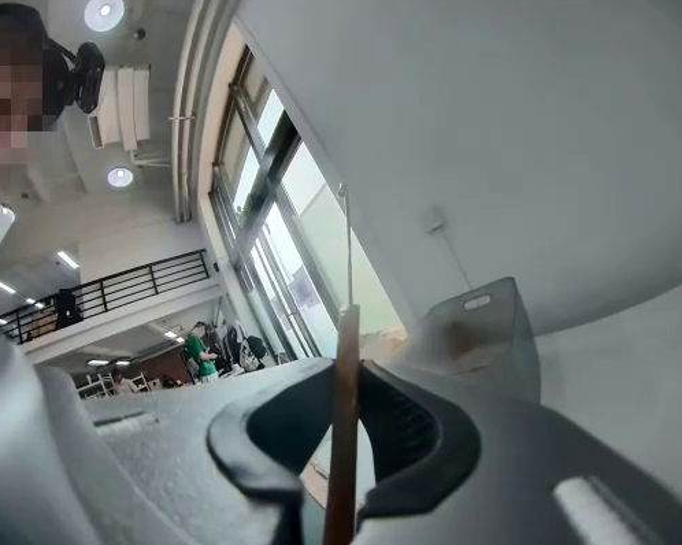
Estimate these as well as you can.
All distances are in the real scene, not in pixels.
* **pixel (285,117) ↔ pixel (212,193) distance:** 3.650 m.
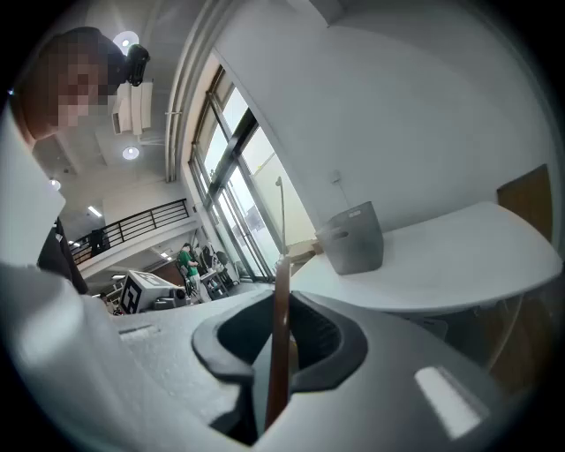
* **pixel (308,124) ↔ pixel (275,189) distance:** 1.097 m.
